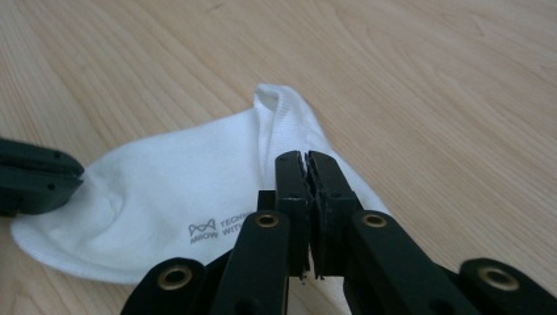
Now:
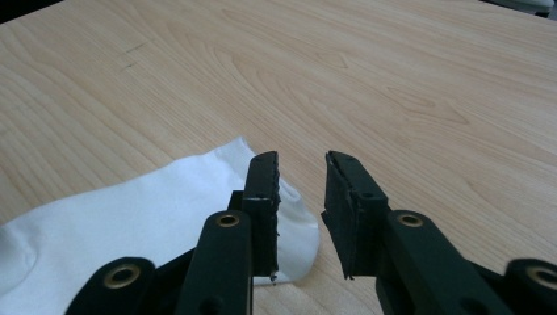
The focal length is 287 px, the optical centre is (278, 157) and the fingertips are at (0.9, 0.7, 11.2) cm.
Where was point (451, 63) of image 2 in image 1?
out of view
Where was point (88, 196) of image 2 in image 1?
[164, 139]
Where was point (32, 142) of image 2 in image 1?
[111, 81]
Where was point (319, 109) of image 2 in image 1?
[448, 84]
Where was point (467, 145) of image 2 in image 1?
out of view
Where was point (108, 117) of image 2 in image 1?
[192, 63]
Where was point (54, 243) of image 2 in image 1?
[138, 184]
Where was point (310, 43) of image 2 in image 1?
[433, 1]
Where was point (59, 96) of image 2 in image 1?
[140, 34]
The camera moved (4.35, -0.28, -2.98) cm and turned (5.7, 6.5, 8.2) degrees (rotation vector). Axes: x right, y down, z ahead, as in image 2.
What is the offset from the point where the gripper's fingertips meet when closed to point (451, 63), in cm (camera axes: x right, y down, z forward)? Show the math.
Match in image 1: out of view, so can't triangulate
Depth by eye ≈ 23.8 cm
Right of the camera ≈ 14.5 cm
Down from the camera ≈ -7.9 cm
Offset = (right, down, depth) - fingertips = (14.5, -7.9, 23.8) - (0.9, 0.7, 11.2) = (13.6, -8.6, 12.6) cm
Between the fingers? no
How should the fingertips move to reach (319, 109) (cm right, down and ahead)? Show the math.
Match in image 1: (448, 84)
Lens distortion: small
Without the rotation = (448, 84) rotated by (-5.7, -6.5, -8.2) degrees = (394, 97)
Parallax in x = 394 - 319 = 75 px
Pixels from centre = 394 - 278 = 116 px
Depth = (focal length · move right - pixels from centre · move ahead) / parallax = (287 · 4.35 - 116 · (-2.98)) / 75 = (1248.45 - (-345.68)) / 75 = 1594.13 / 75 = 21.3 cm
Right of the camera = (x - centre x) · depth / focal length = (319 - 278) · 21.3 / 287 = 3.0 cm
Down from the camera = (y - centre y) · depth / focal length = (109 - 157) · 21.3 / 287 = -3.6 cm
Offset = (right, down, depth) - fingertips = (3.0, -3.6, 21.3) - (0.9, 0.7, 11.2) = (2.1, -4.3, 10.1) cm
Between the fingers? no
